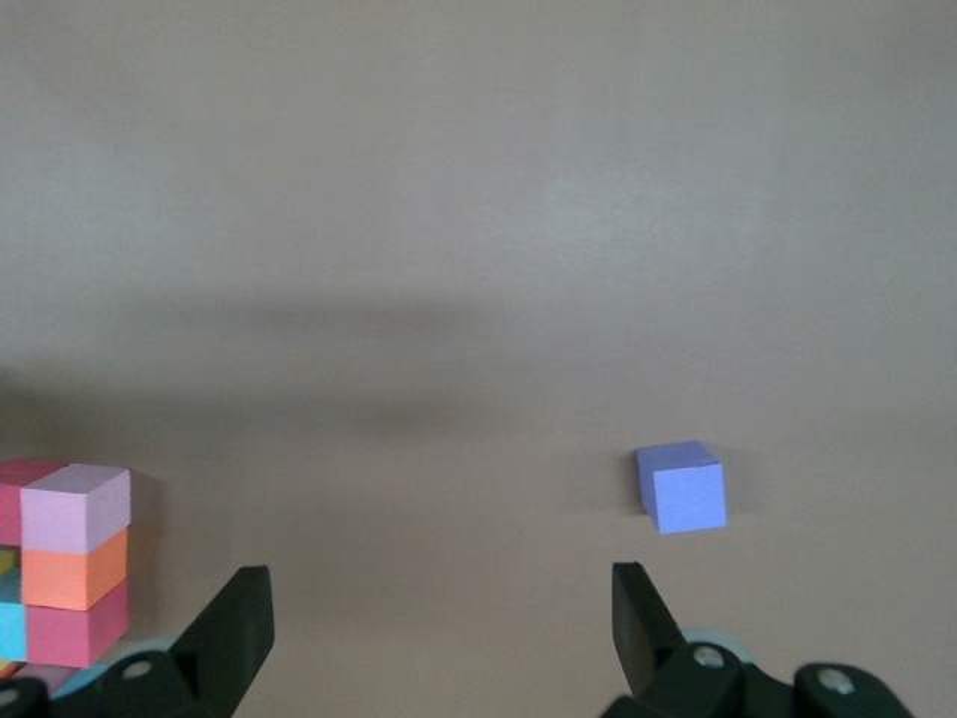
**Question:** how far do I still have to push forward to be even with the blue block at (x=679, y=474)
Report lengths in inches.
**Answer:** Close to 12.7 inches.

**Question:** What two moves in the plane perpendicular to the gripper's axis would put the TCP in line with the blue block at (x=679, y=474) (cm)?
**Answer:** The gripper should go 18.3 centimeters right and 7.6 centimeters down.

